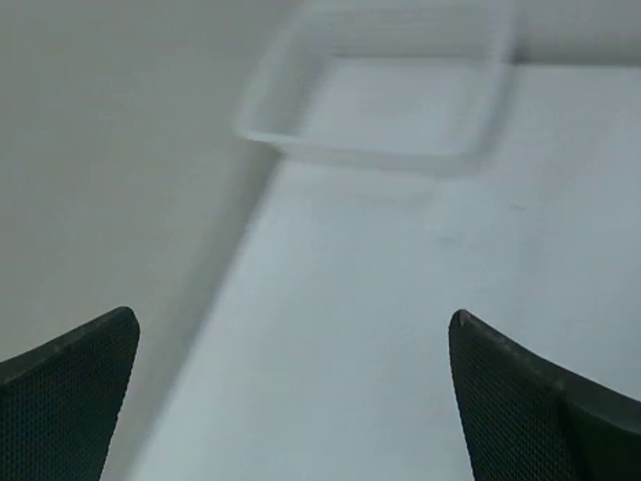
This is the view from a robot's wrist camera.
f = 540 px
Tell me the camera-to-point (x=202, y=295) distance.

77.8 cm

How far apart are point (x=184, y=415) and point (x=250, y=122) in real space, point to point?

41.3 cm

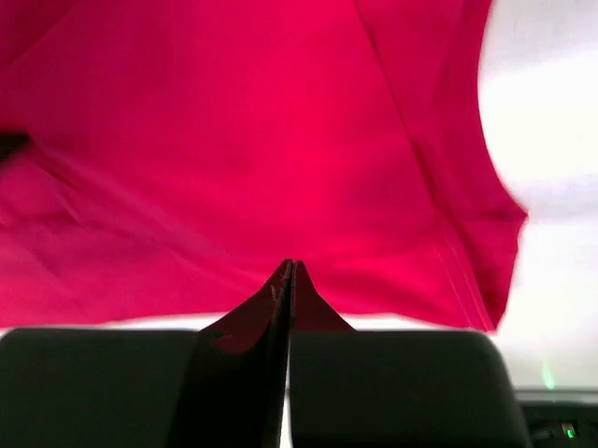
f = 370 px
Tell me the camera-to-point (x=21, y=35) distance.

16.9 cm

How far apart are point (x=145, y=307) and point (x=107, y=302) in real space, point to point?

3.2 cm

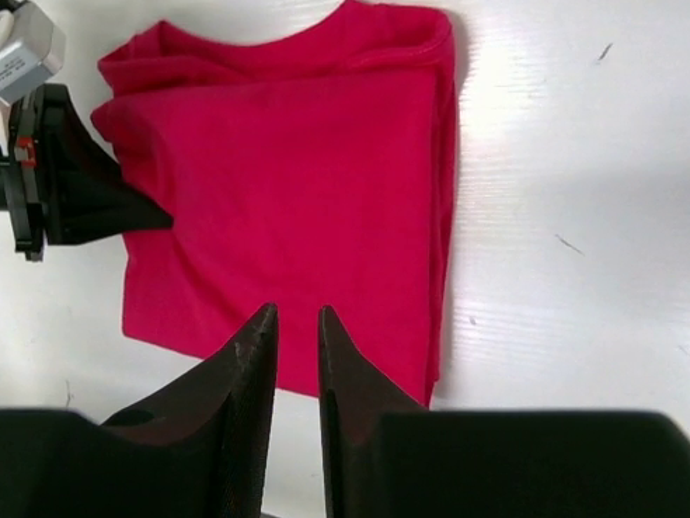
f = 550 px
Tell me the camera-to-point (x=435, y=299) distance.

32.8 cm

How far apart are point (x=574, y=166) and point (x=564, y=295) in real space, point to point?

7.1 cm

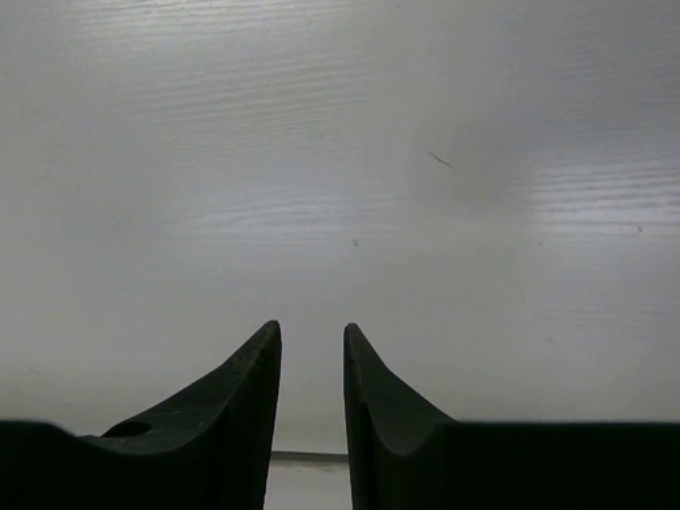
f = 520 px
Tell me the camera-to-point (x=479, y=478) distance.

3.2 cm

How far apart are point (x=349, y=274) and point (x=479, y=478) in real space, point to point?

30.3 cm

